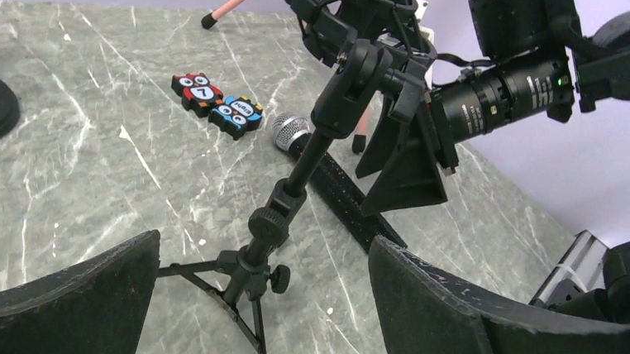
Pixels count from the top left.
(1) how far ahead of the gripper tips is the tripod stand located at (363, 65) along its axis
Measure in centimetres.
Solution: 4.8
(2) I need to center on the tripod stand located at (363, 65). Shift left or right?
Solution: right
